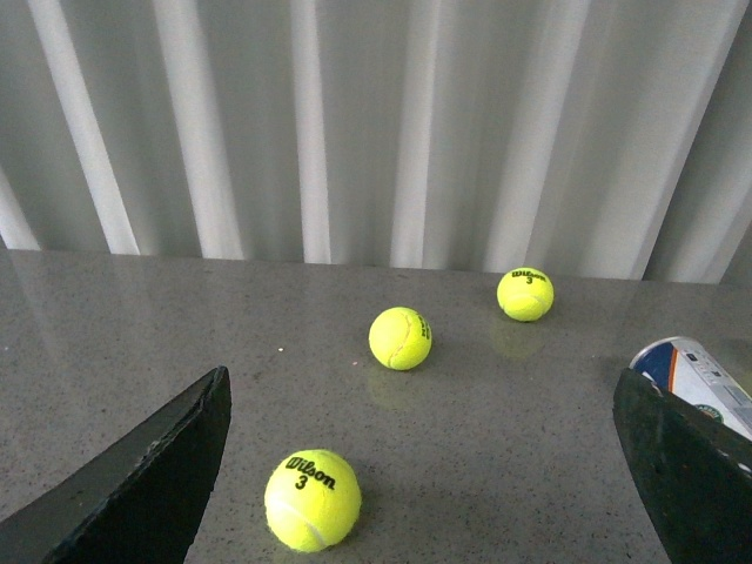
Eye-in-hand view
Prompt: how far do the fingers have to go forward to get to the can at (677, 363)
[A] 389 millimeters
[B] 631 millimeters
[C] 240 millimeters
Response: [C] 240 millimeters

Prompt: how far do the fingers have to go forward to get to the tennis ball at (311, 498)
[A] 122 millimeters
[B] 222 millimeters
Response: [A] 122 millimeters

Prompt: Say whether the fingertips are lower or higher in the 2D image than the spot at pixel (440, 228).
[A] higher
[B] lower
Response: [B] lower

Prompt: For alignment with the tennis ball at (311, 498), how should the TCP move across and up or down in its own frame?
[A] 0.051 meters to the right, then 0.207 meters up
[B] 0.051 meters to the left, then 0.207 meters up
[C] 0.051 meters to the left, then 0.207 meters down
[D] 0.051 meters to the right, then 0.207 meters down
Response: [C] 0.051 meters to the left, then 0.207 meters down

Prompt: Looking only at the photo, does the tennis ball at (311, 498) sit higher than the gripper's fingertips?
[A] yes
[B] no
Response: [B] no

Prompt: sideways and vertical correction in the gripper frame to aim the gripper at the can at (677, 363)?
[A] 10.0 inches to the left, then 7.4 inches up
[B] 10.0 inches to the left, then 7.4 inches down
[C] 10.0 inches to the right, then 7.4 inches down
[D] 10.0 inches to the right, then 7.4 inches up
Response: [C] 10.0 inches to the right, then 7.4 inches down

